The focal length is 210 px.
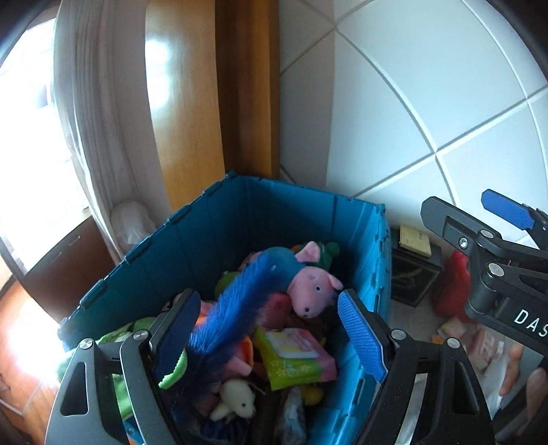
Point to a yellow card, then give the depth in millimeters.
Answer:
(415,241), 481 millimeters

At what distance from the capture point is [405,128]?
39.4 centimetres

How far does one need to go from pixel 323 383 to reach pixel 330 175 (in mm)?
511

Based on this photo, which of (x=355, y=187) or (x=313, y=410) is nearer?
(x=313, y=410)

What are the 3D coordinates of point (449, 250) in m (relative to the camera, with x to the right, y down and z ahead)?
(0.552, 0.051, 0.476)

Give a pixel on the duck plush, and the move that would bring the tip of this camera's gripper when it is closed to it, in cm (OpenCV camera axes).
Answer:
(325, 253), offset (13.2, 1.3, 35.9)

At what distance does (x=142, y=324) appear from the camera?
10.04 inches

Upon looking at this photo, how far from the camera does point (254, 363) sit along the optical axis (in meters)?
0.243

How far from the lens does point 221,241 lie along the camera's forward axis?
517mm

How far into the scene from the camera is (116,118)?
80.9 cm

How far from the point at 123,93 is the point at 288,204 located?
3.588 feet

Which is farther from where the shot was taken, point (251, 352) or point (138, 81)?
point (138, 81)

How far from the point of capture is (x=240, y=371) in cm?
21.3

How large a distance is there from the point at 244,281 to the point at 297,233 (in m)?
0.296

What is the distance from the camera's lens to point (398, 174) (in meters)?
0.471

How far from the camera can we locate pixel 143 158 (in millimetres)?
948

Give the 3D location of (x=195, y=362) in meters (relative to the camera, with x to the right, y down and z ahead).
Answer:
(-0.079, 0.136, 0.183)

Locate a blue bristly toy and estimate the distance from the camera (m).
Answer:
(240, 301), 0.265 m

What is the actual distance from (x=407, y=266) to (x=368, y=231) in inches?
6.88

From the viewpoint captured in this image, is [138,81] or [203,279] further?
[138,81]

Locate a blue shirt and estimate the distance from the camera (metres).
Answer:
(281, 261), 0.399 metres

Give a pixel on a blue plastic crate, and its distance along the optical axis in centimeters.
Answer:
(240,219), 57.4 centimeters

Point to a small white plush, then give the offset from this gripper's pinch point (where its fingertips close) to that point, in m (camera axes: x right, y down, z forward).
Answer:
[236,401], offset (-0.039, 0.162, 0.058)
